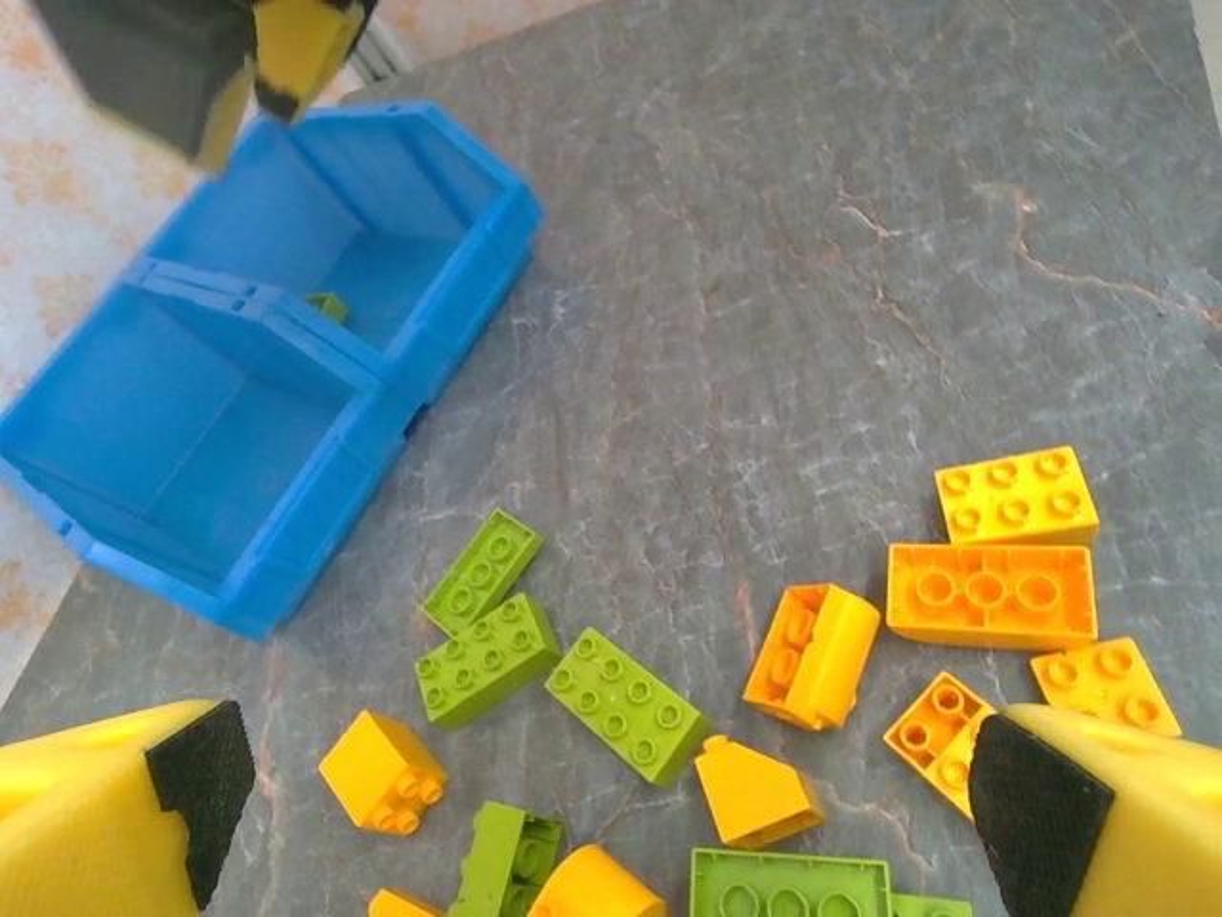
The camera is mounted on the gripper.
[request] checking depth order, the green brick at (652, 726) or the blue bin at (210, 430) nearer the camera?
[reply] The green brick
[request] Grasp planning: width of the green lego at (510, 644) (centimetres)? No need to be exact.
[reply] 4 cm
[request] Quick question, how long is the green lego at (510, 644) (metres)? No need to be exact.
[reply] 0.07 m
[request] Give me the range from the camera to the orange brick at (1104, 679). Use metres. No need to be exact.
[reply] 0.24 m
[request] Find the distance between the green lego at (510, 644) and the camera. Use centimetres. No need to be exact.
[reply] 33 cm
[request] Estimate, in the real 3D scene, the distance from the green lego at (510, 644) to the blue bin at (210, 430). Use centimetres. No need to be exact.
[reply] 36 cm
